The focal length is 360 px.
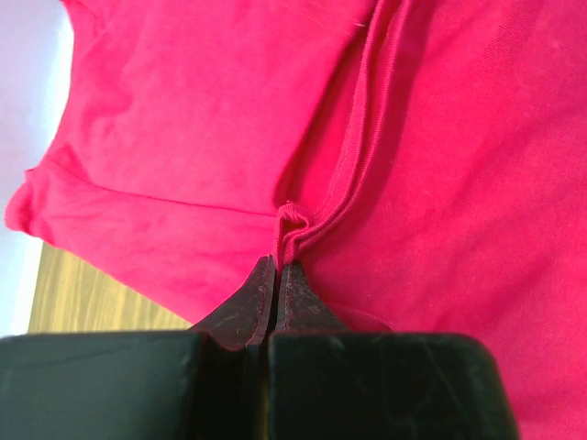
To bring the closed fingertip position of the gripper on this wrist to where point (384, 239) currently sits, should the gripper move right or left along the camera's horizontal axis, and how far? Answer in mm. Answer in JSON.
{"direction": "right", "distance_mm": 45}

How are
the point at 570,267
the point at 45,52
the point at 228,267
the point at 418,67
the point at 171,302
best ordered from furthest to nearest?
the point at 45,52, the point at 171,302, the point at 228,267, the point at 418,67, the point at 570,267

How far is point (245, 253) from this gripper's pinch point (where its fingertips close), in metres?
0.055

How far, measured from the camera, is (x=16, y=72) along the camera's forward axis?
0.904ft

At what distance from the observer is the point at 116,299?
26.3 cm

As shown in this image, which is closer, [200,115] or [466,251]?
[466,251]

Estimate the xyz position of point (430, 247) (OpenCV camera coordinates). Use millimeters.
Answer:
(57, 10, 151)

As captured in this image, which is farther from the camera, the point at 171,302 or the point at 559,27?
the point at 171,302

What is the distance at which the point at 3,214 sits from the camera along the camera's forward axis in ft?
0.967

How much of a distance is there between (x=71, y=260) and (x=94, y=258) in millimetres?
47

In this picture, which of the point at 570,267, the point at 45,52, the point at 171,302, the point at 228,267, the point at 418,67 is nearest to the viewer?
the point at 570,267

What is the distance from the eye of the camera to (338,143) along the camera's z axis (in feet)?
0.569

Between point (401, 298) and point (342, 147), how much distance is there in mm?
75

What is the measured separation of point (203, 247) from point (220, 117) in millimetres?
76

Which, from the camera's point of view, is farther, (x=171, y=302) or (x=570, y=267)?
(x=171, y=302)

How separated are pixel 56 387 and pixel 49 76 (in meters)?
0.350

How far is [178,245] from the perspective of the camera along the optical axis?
8.67 inches

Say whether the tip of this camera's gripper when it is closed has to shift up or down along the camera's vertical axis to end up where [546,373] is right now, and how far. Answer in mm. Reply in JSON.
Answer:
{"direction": "down", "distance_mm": 41}

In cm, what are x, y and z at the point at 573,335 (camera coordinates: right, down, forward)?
(10.4, 4.1, 13.3)

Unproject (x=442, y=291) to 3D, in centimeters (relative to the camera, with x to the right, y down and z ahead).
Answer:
(6.2, 2.8, 15.1)

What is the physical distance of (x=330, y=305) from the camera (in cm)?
16.7

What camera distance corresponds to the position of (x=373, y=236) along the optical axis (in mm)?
160

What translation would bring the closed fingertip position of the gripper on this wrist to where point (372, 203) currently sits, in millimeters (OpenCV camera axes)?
(40, -26, 11)

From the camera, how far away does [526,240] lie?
5.42 inches

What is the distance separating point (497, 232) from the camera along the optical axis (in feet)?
0.463

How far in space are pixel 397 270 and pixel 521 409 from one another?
7.2cm

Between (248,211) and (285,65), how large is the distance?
3.10 inches
